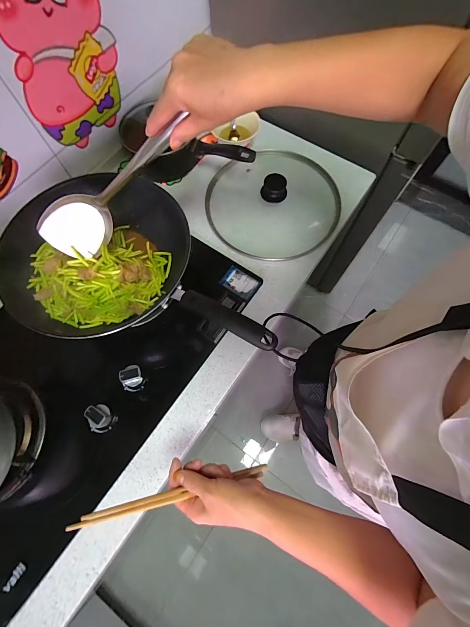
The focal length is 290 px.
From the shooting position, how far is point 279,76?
277 millimetres

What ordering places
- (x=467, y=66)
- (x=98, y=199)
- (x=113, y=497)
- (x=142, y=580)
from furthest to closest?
(x=142, y=580) → (x=113, y=497) → (x=98, y=199) → (x=467, y=66)

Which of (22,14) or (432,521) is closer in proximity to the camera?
(432,521)

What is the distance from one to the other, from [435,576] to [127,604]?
1.350 meters

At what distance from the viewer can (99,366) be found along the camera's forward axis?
0.787 m

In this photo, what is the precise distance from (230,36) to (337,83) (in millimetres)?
817

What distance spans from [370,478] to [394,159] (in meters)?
0.766

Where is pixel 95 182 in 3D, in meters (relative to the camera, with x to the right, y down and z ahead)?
(-0.274, -0.256, 0.563)

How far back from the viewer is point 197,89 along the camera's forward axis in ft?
0.942

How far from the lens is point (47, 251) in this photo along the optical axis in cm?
54.4

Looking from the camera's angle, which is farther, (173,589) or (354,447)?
(173,589)

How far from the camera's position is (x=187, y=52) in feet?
0.938

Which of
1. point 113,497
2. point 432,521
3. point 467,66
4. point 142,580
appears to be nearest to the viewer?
point 432,521

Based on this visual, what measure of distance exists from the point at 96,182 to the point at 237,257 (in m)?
0.324

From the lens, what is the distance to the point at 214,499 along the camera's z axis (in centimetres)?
33.2

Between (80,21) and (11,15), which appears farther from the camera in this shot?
(80,21)

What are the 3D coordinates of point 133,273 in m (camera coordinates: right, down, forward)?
(-0.187, -0.073, 0.529)

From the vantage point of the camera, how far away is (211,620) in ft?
3.720

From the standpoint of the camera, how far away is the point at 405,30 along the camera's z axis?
277 mm

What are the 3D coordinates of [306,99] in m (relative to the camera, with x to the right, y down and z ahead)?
(0.075, -0.223, 0.300)

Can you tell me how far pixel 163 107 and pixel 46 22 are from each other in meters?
0.432

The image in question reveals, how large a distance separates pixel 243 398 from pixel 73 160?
1095 millimetres

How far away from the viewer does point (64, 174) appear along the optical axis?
2.220 ft
